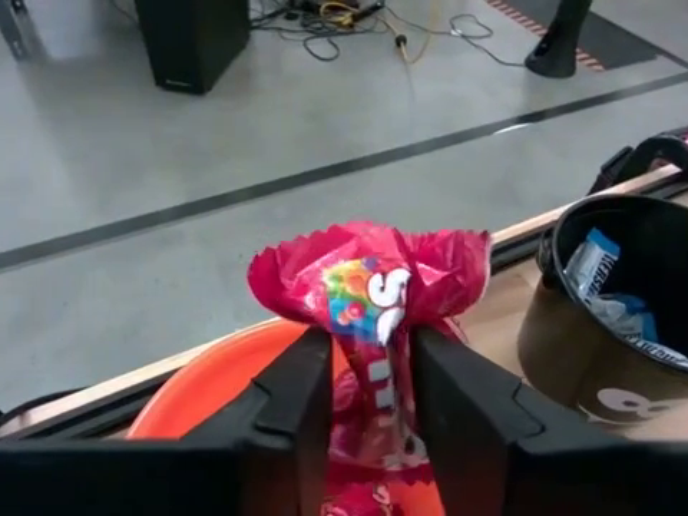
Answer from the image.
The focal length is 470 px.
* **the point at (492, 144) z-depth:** 2.00 m
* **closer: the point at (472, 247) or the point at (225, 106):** The point at (472, 247)
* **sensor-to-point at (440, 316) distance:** 0.10 m
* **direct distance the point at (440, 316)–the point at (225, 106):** 2.15 m
